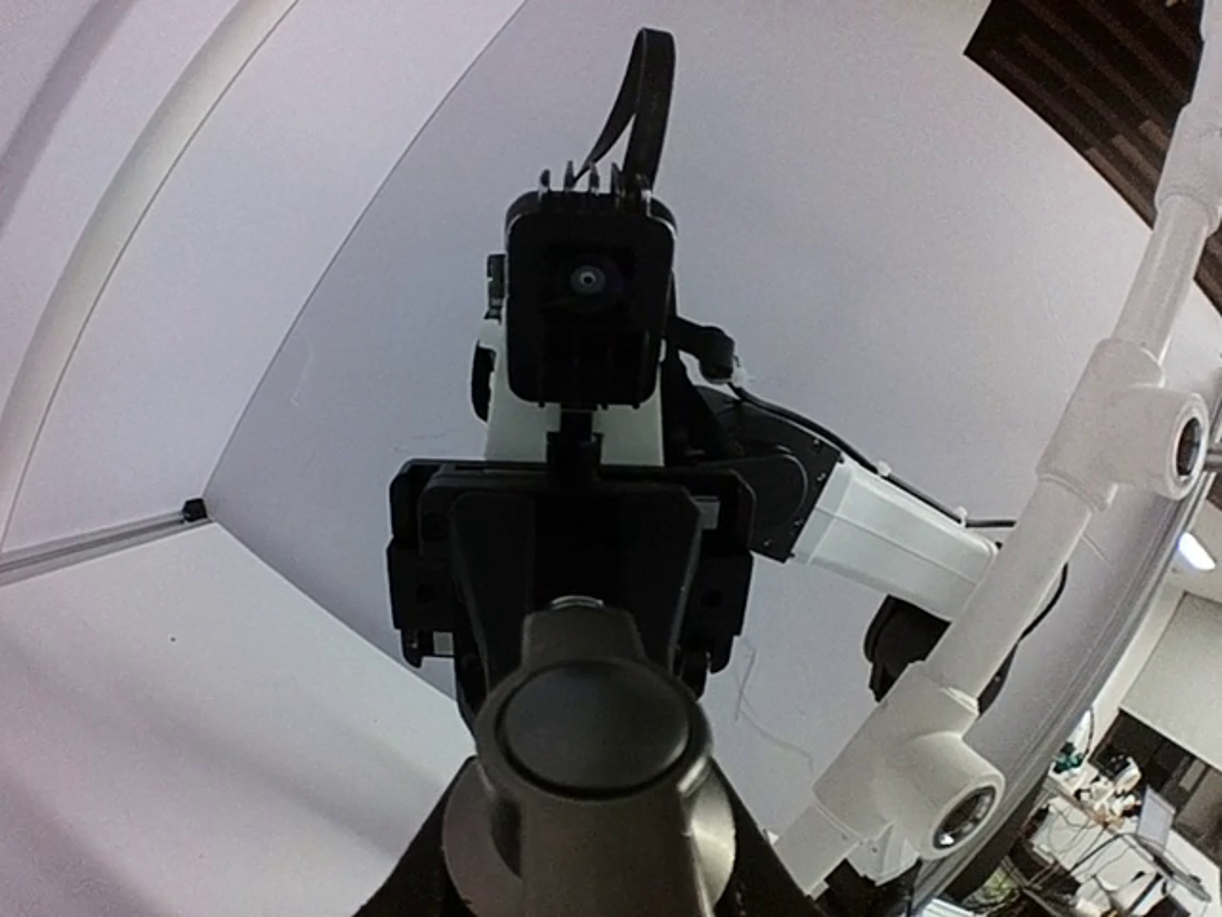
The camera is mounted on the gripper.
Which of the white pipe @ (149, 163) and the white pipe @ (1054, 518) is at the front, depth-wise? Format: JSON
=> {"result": "white pipe @ (1054, 518)"}
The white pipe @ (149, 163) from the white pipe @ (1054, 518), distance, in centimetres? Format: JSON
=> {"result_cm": 39.8}
